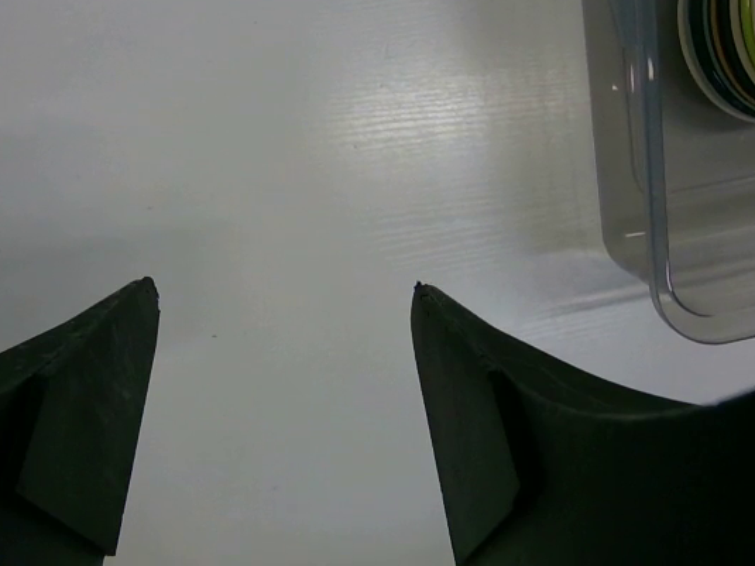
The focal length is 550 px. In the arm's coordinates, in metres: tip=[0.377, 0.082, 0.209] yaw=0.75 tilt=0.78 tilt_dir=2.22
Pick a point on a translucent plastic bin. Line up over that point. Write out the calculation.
Translucent plastic bin: at (676, 160)
Going straight down, the gripper lands at: (271, 229)
Error right in the picture ≈ 0.276 m
Error up in the picture ≈ 0.041 m
Picture right, in the arm's axes = (cos(yaw), sin(yaw)) = (cos(0.75), sin(0.75)) = (0.732, 0.682)
Picture up, in the arm's axes = (-sin(yaw), cos(yaw)) = (-0.682, 0.732)
Move = error right * picture right + error up * picture up = 0.276 * (0.732, 0.682) + 0.041 * (-0.682, 0.732) = (0.174, 0.218) m
New position = tip + move = (0.377, 0.082) + (0.174, 0.218) = (0.551, 0.300) m
Length of the move = sqrt(0.174^2 + 0.218^2) = 0.279 m
Lined up to begin with (within 0.02 m)? 0.279 >= 0.02, so no
